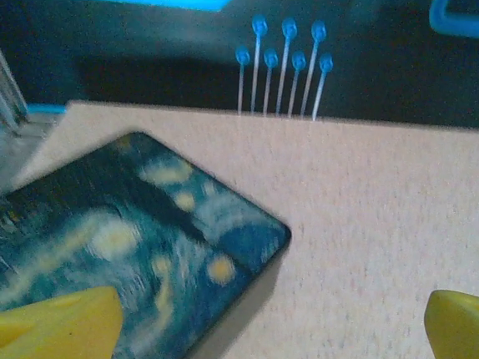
- fingertips to the swirly blue-and-yellow lid at column 125, row 238 along approach axis (inches): 4.1
- the swirly blue-and-yellow lid at column 125, row 238 left or right of hand: left
